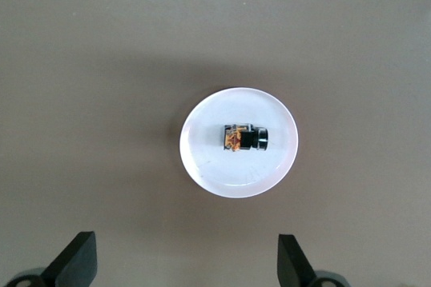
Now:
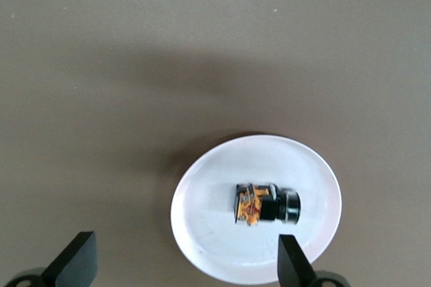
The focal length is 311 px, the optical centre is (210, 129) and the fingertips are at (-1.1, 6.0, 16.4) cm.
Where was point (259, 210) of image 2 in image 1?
[240, 140]
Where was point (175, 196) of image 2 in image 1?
[182, 134]
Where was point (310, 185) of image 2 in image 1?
[276, 125]
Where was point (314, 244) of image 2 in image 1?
[281, 168]
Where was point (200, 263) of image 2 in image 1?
[202, 183]
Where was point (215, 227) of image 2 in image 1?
[211, 157]
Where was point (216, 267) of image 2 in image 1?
[215, 187]
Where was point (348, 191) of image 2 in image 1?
[303, 129]
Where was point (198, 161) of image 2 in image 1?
[196, 107]
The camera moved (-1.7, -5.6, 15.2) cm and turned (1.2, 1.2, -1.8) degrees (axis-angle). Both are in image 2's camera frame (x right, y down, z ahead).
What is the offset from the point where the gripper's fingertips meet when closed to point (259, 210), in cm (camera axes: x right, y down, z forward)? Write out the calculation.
Match in image 1: (240, 140)
Lens distortion: small
With the camera's turn undone = (240, 140) rotated by (-1.2, -1.2, 1.8) degrees = (233, 147)
Disparity in y = 147 − 210 = -63 px
Pixels from centre = 147 − 129 = 18 px
Depth = (focal length × move down − pixels from centre × move ahead) ÷ disparity = (311 × (-5.6) − 18 × 15.2) ÷ (-63) = (-1741.6 − 273.6) ÷ (-63) = -2015.2 ÷ (-63) = 32.0 cm
Right of the camera = (x − centre x) × depth ÷ focal length = (259 − 210) × 32.0 ÷ 311 = 5.0 cm
Down from the camera = (y − centre y) × depth ÷ focal length = (210 − 129) × 32.0 ÷ 311 = 8.3 cm
Offset = (right, down, depth) − fingertips = (5.0, 8.3, 32.0) − (-1.1, 6.0, 16.4) = (6.1, 2.3, 15.6) cm
Between the fingers? no
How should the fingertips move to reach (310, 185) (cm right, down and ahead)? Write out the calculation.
Match in image 1: (276, 125)
Lens distortion: small
With the camera's turn undone = (276, 125) rotated by (-1.2, -1.2, 1.8) degrees = (269, 133)
Disparity in y = 133 − 185 = -52 px
Pixels from centre = 133 − 129 = 4 px
Depth = (focal length × move down − pixels from centre × move ahead) ÷ disparity = (311 × (-5.6) − 4 × 15.2) ÷ (-52) = (-1741.6 − 60.8) ÷ (-52) = -1802.4 ÷ (-52) = 34.7 cm
Right of the camera ≈ 11.2 cm
Down from the camera ≈ 6.4 cm
Offset = (right, down, depth) − fingertips = (11.2, 6.4, 34.7) − (-1.1, 6.0, 16.4) = (12.3, 0.4, 18.3) cm
Between the fingers? no
